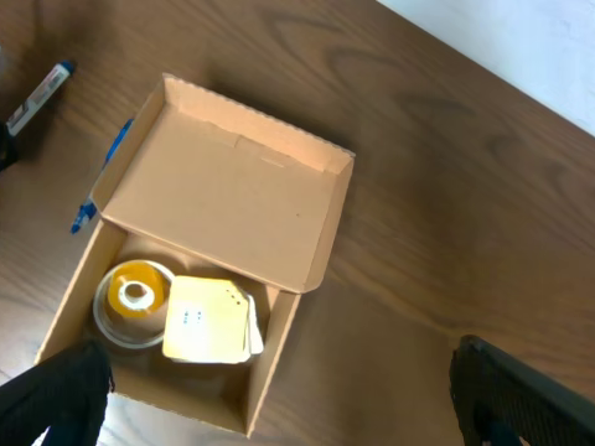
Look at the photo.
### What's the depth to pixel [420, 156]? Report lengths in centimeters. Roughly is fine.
52 centimeters.

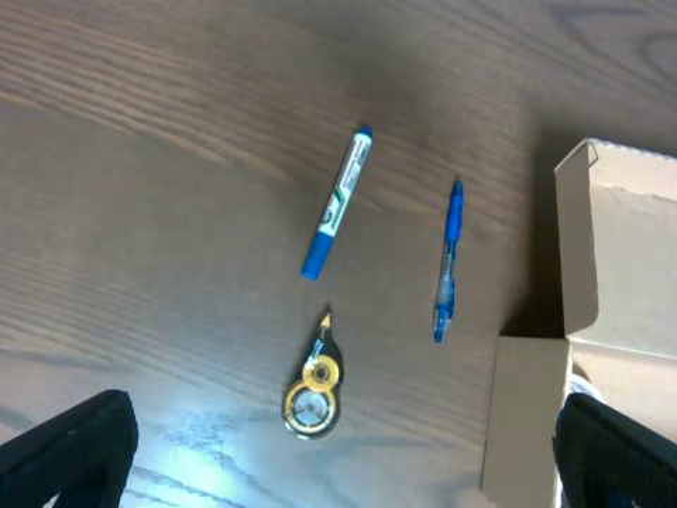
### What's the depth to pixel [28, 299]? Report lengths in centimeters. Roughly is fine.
35 centimeters.

